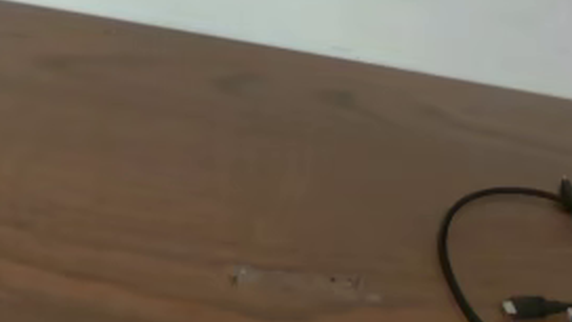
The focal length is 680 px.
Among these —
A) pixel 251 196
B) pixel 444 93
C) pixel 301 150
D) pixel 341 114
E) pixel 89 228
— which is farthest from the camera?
pixel 444 93

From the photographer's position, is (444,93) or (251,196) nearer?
(251,196)

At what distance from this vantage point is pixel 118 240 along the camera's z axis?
1.163ft

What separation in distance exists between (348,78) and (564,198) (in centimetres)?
19.1

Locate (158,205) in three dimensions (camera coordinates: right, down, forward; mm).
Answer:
(-74, 25, 388)

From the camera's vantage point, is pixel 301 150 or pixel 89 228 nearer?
pixel 89 228

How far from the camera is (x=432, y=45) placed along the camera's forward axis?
0.621m

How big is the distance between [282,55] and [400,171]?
0.176m

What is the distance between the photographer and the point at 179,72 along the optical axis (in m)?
0.531

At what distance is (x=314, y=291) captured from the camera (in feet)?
1.177

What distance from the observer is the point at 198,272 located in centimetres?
35.0

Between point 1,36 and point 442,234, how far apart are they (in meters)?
0.361

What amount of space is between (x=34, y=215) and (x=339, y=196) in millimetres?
187

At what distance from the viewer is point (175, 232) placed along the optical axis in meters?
0.372

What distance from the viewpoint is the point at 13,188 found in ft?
1.213

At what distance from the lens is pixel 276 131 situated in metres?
0.488

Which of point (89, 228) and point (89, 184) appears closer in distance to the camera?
point (89, 228)

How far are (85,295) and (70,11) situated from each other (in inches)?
13.56

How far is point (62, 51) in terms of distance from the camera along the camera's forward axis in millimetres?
519

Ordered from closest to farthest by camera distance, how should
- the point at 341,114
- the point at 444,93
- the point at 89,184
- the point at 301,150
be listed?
the point at 89,184
the point at 301,150
the point at 341,114
the point at 444,93

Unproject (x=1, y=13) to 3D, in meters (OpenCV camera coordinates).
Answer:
(-0.242, -0.125, 0.550)

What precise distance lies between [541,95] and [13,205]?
483mm

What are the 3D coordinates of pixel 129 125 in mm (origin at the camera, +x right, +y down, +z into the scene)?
(-106, -24, 450)
